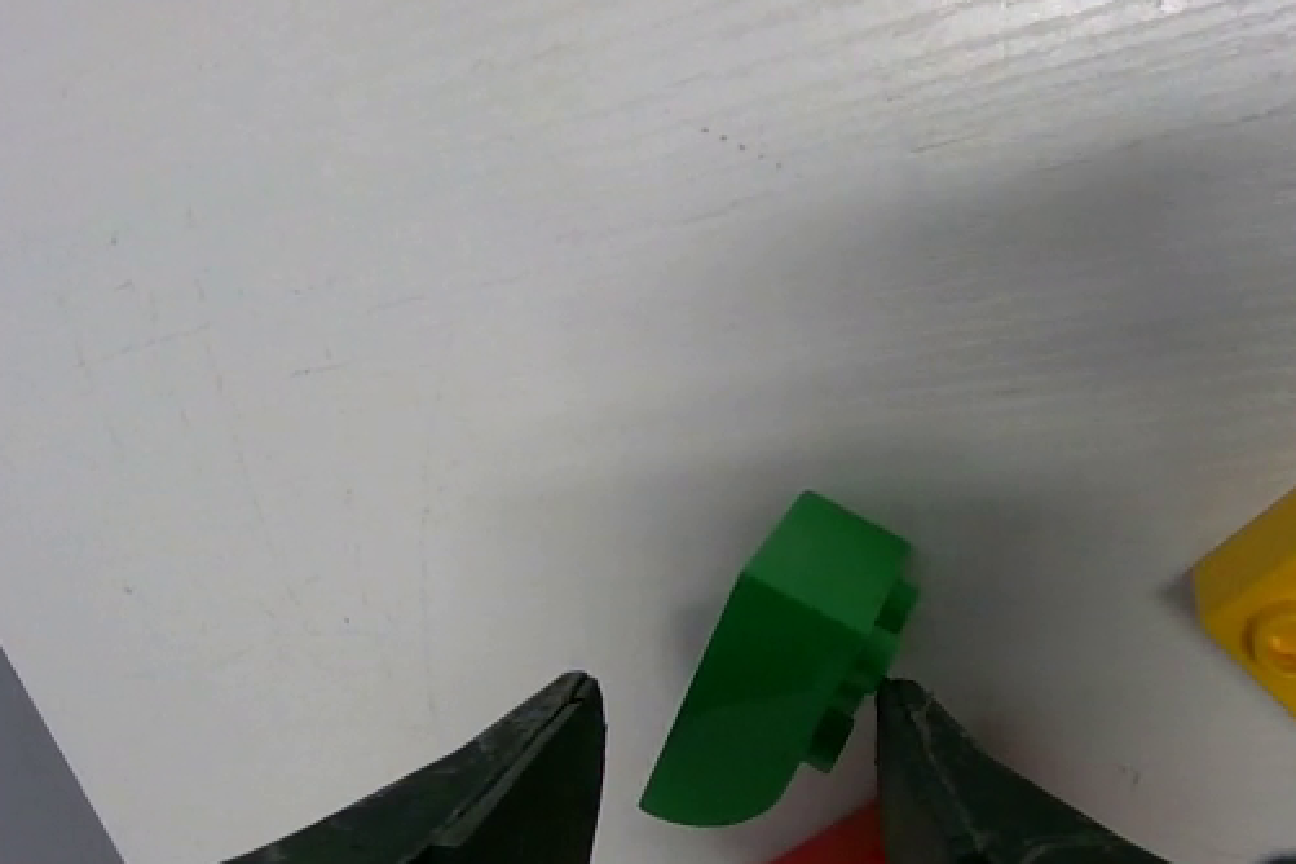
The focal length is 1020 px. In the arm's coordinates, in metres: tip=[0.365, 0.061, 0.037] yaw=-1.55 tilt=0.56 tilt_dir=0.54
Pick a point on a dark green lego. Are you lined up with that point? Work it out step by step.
Dark green lego: at (805, 640)
Going straight down, the gripper lands at: (735, 700)
Offset right in the image ~ 0.011 m
Offset up in the image ~ 0.012 m
Image right, in the arm's axes = (cos(yaw), sin(yaw)) = (cos(-1.55), sin(-1.55)) = (0.021, -1.000)
Image up, in the arm's axes = (-sin(yaw), cos(yaw)) = (1.000, 0.021)
Move = offset right * image right + offset up * image up = 0.011 * (0.021, -1.000) + 0.012 * (1.000, 0.021) = (0.012, -0.011) m
Goal = tip + move = (0.365, 0.061) + (0.012, -0.011) = (0.377, 0.050) m
Distance to move = sqrt(0.012**2 + (-0.011)**2) = 0.016 m
Lined up (within 0.02 m)? 0.016 < 0.02, so yes
